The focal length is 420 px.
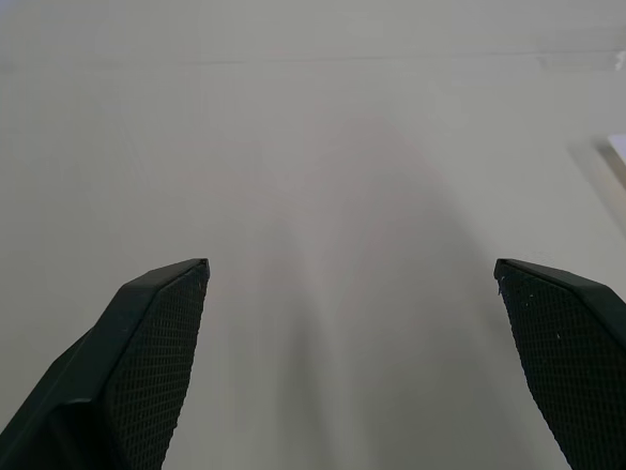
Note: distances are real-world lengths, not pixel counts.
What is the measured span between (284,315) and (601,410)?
0.12 m

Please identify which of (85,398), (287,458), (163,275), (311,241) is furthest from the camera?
(311,241)

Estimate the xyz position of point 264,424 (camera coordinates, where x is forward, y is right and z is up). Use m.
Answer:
(0.144, -0.017, -0.066)

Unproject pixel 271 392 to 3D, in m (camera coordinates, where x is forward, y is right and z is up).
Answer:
(0.152, -0.015, -0.057)

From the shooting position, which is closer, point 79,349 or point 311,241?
point 79,349

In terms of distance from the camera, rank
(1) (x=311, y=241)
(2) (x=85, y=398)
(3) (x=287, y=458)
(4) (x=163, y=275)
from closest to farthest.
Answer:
(2) (x=85, y=398) → (4) (x=163, y=275) → (3) (x=287, y=458) → (1) (x=311, y=241)

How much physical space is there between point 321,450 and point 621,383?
0.335 ft

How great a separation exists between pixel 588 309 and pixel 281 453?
108 mm

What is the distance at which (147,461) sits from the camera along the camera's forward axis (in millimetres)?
65

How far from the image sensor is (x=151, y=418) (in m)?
0.07

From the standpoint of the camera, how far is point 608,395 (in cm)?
6.3

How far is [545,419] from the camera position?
0.08 m

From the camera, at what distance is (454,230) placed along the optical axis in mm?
192

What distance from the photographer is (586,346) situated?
6.8cm

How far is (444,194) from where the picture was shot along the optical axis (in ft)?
0.68

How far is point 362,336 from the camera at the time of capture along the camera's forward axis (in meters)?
0.16

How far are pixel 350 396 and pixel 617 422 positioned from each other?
0.322ft

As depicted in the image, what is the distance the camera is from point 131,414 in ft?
0.20

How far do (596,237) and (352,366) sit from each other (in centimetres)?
13.1

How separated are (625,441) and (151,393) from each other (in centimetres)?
7.2

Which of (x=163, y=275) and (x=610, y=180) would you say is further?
(x=610, y=180)

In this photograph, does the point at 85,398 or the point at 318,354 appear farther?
the point at 318,354

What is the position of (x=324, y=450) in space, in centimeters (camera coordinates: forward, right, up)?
(13.9, 0.4, -7.2)
